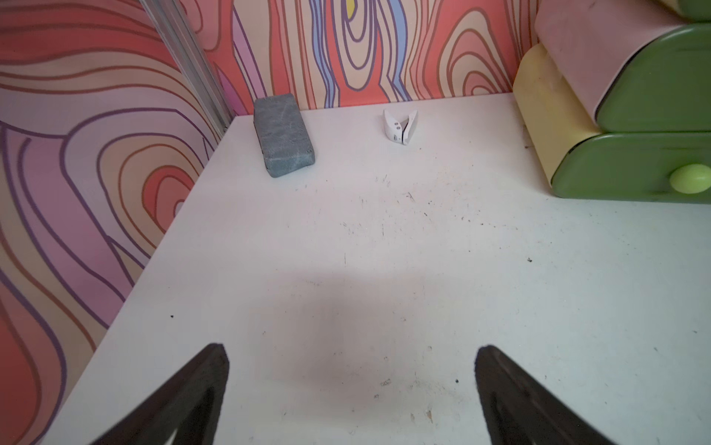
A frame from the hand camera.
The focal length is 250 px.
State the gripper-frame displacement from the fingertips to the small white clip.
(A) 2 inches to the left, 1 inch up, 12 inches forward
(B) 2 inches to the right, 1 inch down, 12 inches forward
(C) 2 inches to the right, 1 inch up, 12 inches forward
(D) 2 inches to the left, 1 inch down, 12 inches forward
(C)
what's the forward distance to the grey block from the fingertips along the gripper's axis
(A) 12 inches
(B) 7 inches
(A)
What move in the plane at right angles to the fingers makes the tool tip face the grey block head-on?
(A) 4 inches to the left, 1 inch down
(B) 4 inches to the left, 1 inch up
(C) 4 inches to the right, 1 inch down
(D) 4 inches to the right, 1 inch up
(B)
